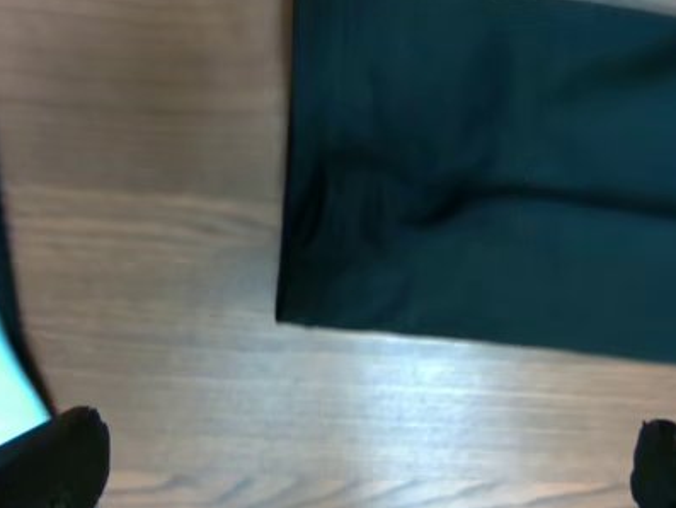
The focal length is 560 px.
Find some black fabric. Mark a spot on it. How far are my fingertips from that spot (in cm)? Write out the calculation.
Where the fingertips would meet: pixel (369, 439), depth ~ 9.5 cm
Black fabric: pixel (601, 179), depth ~ 25.1 cm
Forward = object depth - fingertip depth = 25.1 - 9.5 = 15.6 cm
Right of the fingertips ~ 10.4 cm
Down from the fingertips ~ -6.3 cm
Distance = sqrt(forward**2 + right**2 + down**2) = sqrt(15.6**2 + 10.4**2 + (-6.3)**2) = 19.8 cm
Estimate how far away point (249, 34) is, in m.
0.222
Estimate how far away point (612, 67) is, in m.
0.233
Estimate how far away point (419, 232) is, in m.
0.256
